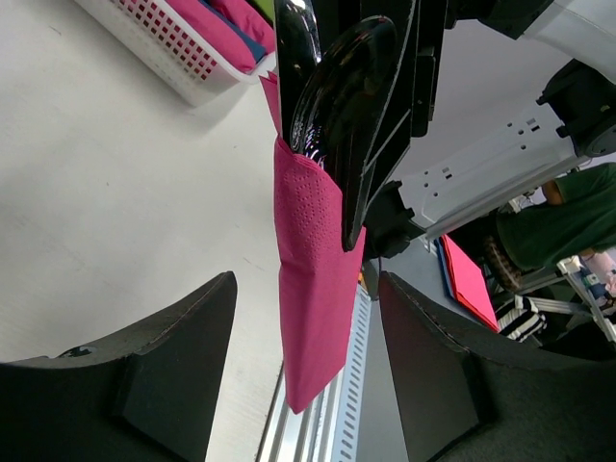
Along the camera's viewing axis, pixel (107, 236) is 34.7 cm out.
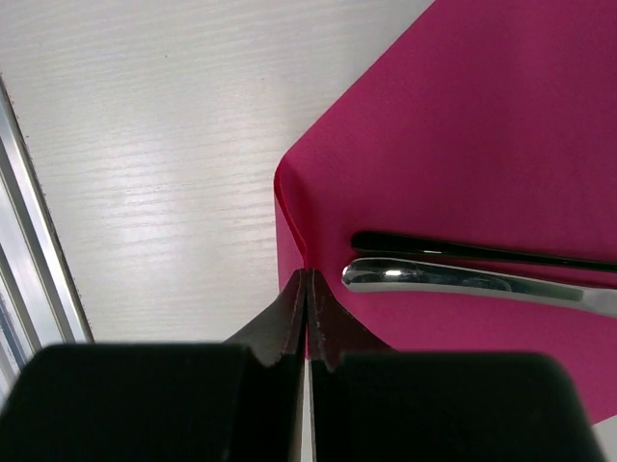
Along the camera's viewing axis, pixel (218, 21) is 16.7 cm out.
